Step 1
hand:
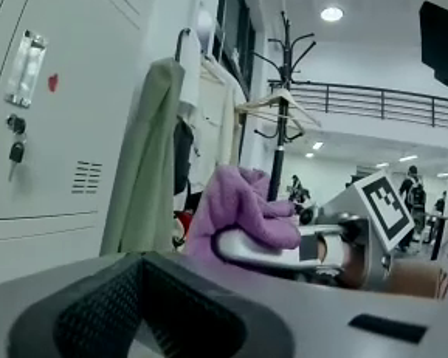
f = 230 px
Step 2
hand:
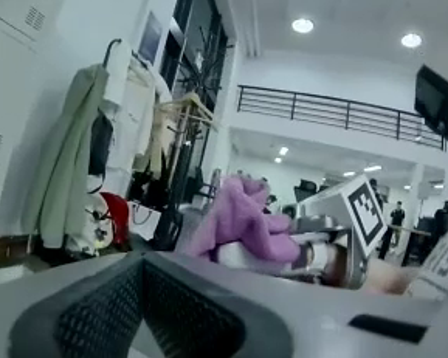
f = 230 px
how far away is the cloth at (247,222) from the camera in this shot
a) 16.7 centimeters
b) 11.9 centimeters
a
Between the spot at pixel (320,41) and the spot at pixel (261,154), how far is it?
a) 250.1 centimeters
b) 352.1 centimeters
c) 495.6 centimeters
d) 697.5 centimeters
b
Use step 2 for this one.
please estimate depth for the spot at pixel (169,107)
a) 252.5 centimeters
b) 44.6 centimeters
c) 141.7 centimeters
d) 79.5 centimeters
c
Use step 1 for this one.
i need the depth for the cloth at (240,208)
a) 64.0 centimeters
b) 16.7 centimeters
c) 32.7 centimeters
b
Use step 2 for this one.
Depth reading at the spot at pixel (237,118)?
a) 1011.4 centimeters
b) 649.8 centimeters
b
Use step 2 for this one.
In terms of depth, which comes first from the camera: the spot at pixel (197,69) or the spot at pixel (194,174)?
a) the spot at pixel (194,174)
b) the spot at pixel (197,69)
b
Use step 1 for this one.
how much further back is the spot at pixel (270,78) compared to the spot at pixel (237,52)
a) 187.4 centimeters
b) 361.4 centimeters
a
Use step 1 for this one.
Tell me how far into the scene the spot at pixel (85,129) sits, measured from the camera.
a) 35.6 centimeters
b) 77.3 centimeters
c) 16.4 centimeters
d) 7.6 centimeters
a
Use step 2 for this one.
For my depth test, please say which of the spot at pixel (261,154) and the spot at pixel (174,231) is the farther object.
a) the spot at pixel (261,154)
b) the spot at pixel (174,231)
a
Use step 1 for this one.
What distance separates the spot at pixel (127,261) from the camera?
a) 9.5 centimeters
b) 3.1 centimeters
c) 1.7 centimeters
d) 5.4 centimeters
a
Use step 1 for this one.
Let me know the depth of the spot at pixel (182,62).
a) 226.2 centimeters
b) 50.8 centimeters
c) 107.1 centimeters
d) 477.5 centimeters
c
